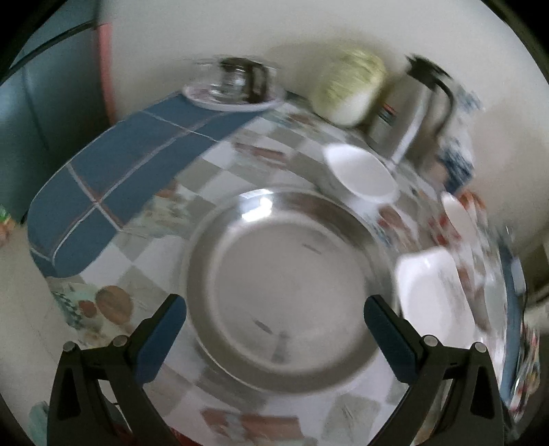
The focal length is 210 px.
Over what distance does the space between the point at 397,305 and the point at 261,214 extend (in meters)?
0.20

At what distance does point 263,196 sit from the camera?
0.25 metres

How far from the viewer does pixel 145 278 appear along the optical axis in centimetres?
19.7

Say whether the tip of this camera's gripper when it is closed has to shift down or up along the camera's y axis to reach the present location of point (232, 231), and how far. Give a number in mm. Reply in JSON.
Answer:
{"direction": "up", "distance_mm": 40}

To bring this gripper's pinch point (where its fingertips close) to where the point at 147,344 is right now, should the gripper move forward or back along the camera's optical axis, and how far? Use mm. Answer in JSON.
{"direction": "back", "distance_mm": 68}

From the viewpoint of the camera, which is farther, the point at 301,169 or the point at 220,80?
the point at 220,80

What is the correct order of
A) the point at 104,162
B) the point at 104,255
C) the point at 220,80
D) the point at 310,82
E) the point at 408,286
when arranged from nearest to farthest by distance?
the point at 104,255, the point at 408,286, the point at 104,162, the point at 220,80, the point at 310,82

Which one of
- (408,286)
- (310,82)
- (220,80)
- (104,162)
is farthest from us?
(310,82)

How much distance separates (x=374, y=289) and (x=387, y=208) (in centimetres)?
17.0

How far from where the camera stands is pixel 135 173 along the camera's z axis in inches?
10.66

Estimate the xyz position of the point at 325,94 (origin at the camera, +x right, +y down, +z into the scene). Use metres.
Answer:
(0.116, -0.313, 0.380)

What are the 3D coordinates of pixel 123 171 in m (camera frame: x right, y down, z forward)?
(-0.246, -0.107, 0.270)

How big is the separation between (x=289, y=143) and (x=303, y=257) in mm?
234

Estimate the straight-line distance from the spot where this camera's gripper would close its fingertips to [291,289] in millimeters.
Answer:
98

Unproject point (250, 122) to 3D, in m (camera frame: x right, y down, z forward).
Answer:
(-0.047, -0.235, 0.390)

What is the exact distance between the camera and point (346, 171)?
0.33m

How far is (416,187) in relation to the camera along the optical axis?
1.290 ft

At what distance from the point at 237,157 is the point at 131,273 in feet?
0.77

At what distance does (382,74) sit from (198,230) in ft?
1.58

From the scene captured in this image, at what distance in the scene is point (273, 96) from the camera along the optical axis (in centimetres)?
45.8

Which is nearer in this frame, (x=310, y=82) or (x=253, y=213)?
(x=253, y=213)

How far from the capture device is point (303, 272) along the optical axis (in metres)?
0.24

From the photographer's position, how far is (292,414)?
0.488 feet

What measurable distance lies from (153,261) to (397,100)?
535 millimetres

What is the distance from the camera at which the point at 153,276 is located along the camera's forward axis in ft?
0.66

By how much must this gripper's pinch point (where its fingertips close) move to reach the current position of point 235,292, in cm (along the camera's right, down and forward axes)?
(-3.9, 2.4, 8.0)

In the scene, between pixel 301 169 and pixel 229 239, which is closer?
pixel 229 239
